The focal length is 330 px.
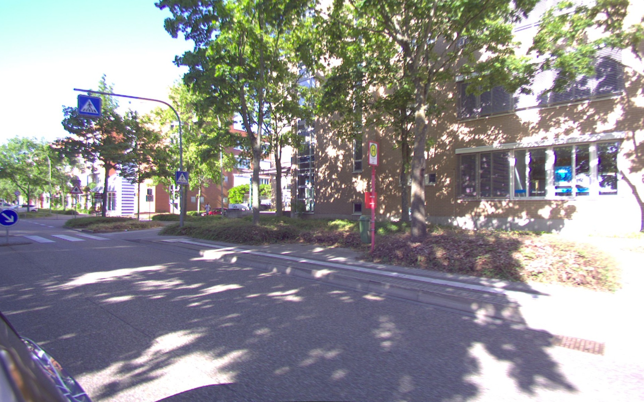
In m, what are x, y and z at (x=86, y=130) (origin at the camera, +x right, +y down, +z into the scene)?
(-15.64, -4.62, 22.73)

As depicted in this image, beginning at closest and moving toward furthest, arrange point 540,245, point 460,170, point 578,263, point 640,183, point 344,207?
1. point 578,263
2. point 540,245
3. point 640,183
4. point 460,170
5. point 344,207

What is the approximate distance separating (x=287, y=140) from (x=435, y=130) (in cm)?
951

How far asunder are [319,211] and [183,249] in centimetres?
1280

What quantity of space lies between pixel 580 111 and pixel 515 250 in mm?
11283

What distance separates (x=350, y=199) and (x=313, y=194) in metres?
5.80

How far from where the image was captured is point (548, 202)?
14797 millimetres

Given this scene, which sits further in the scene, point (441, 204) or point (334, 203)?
point (334, 203)

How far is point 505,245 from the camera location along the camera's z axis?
6891mm

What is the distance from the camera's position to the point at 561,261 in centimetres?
603

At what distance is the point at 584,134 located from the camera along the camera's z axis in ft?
46.0

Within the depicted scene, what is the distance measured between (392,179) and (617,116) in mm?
10163

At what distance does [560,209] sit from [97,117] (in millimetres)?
28131

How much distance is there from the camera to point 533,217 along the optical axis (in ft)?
49.9

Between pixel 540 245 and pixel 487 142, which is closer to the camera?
pixel 540 245

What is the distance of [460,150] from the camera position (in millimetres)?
17109

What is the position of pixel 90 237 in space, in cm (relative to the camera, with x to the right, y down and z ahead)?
(-1005, 164, 1483)

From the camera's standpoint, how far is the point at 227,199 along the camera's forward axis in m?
60.1

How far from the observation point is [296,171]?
81.3 ft

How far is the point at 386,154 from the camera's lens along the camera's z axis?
66.3 ft

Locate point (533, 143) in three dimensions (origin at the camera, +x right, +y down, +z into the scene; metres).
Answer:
(9.71, -2.45, 15.03)

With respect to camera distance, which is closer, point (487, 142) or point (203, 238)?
point (203, 238)

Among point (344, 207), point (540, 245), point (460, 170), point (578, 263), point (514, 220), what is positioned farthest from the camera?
point (344, 207)
